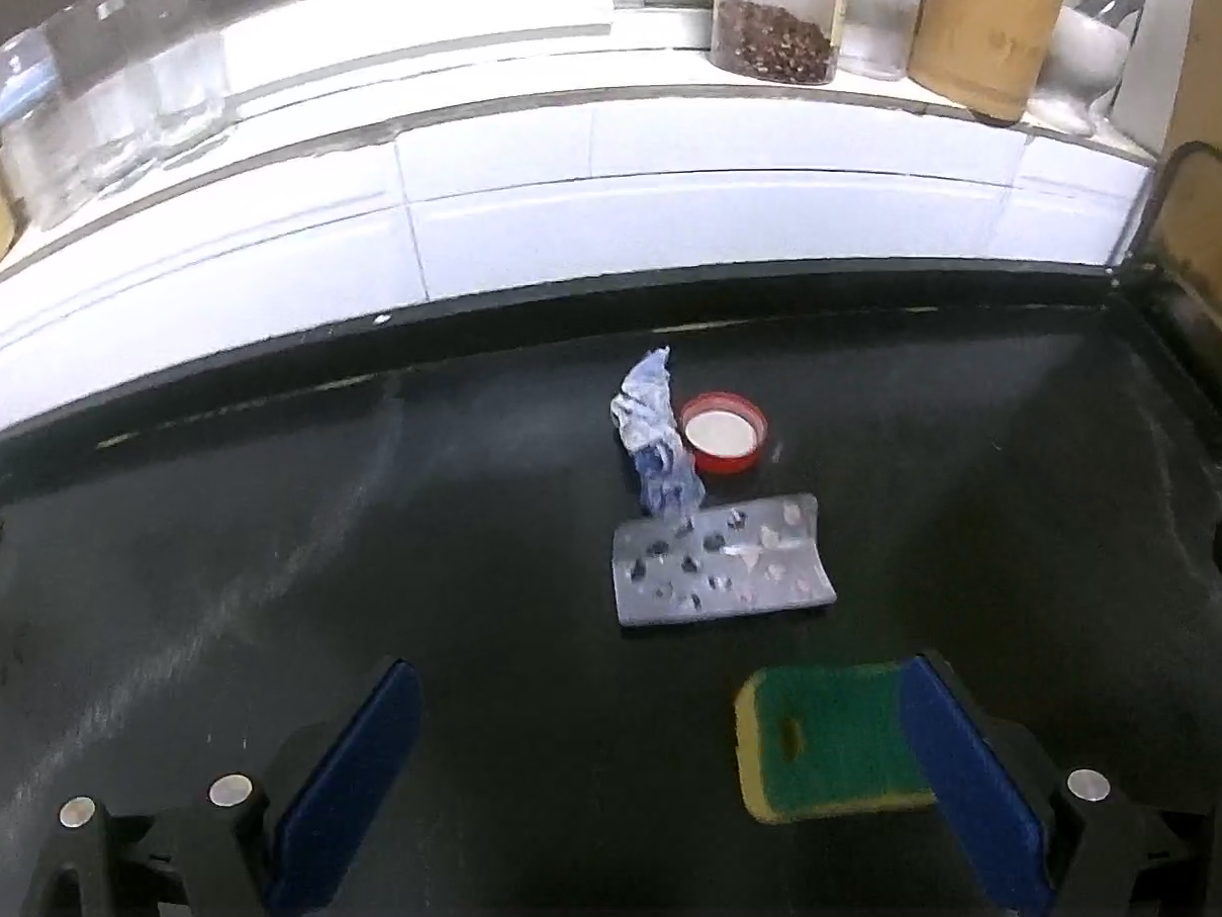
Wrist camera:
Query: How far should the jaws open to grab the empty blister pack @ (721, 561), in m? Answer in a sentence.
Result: For the empty blister pack @ (721, 561), the width is 0.058 m.
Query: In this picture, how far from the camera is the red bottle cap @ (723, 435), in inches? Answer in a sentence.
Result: Relative to the camera, the red bottle cap @ (723, 435) sits at a depth of 14.2 in.
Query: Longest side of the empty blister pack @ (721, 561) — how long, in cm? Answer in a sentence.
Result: The true length of the empty blister pack @ (721, 561), not its pixel size, is 10.7 cm.
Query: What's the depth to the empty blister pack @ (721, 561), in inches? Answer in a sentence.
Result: Seen from the camera, the empty blister pack @ (721, 561) lies at a depth of 12.3 in.
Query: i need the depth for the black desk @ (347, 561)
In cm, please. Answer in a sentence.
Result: From the lens, the black desk @ (347, 561) is about 30.9 cm away.
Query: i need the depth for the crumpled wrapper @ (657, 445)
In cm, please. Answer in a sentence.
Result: The camera sees the crumpled wrapper @ (657, 445) at a depth of 33.3 cm.
